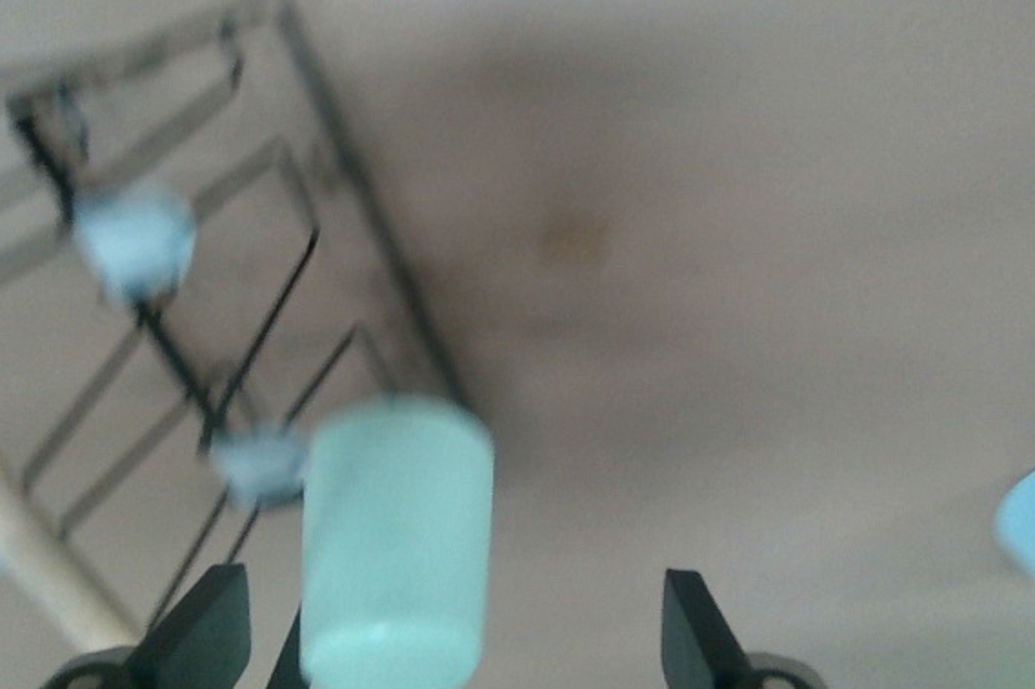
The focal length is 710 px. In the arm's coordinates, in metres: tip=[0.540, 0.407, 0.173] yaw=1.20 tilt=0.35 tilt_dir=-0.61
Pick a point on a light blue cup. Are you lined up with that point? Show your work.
Light blue cup: at (397, 535)
Where the gripper would land: (513, 286)
Gap right in the picture ≈ -0.025 m
Gap up in the picture ≈ -0.023 m
Picture right, in the arm's axes = (cos(yaw), sin(yaw)) = (cos(1.20), sin(1.20)) = (0.362, 0.932)
Picture up, in the arm's axes = (-sin(yaw), cos(yaw)) = (-0.932, 0.362)
Move = gap right × picture right + gap up × picture up = -0.025 × (0.362, 0.932) + (-0.023) × (-0.932, 0.362) = (0.012, -0.032) m
Target = tip + move = (0.540, 0.407) + (0.012, -0.032) = (0.552, 0.375) m
Distance to move = √(0.012² + (-0.032)²) = 0.034 m
Lined up (within 0.02 m)? 0.034 ≥ 0.02, so no
